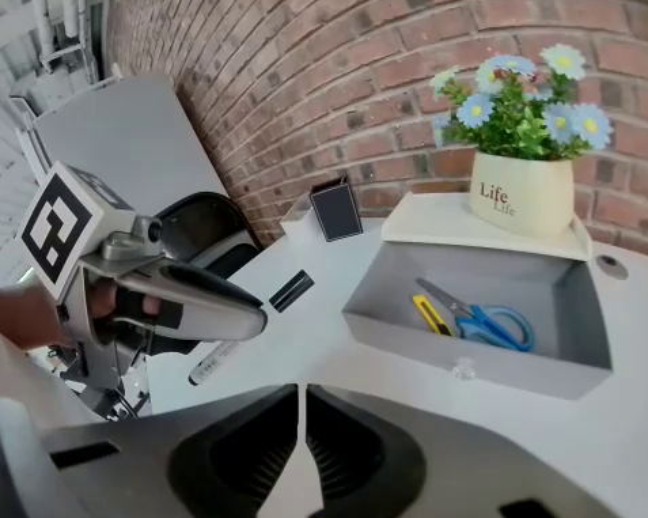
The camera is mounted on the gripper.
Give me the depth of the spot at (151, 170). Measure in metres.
Approximately 0.545 metres.
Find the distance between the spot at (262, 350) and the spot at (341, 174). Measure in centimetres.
Approximately 44.0 centimetres.
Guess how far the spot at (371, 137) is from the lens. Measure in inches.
Approximately 16.1 inches.
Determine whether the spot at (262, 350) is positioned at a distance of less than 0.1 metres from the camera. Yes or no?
No.
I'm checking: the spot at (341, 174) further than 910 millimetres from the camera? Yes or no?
No.
